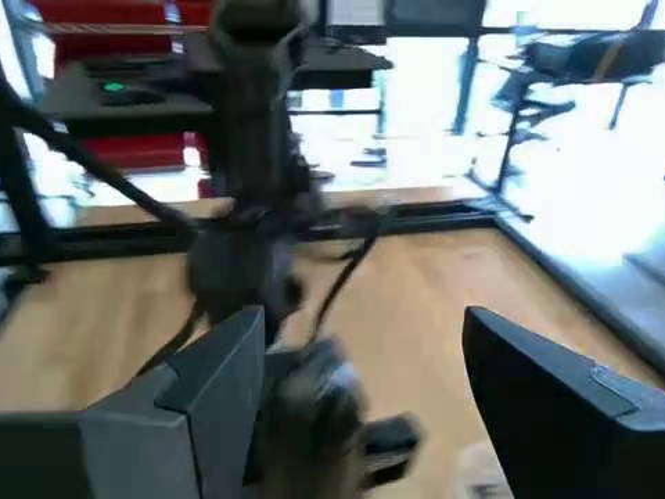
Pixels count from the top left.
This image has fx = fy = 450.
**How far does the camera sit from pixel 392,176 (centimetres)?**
309.4 cm

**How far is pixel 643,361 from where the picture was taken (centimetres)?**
51.0 cm

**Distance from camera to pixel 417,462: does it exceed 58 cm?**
nope

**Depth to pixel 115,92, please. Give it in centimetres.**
93.2 cm

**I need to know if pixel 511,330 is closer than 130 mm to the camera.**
yep

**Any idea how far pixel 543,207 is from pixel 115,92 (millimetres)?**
2616 mm

